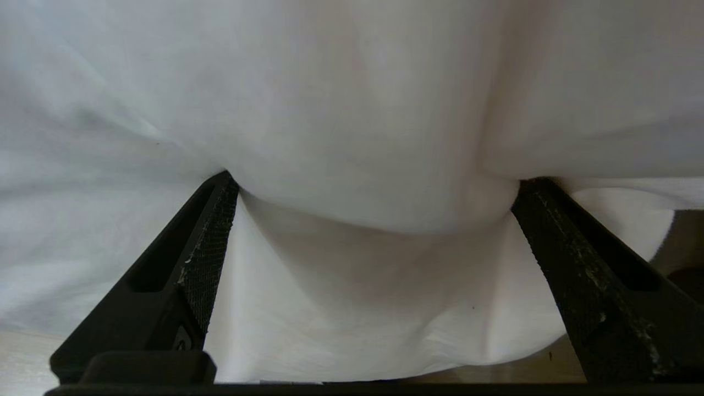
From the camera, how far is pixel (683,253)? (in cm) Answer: Roughly 54.3 cm.
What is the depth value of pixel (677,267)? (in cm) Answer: Maybe 54.8 cm.
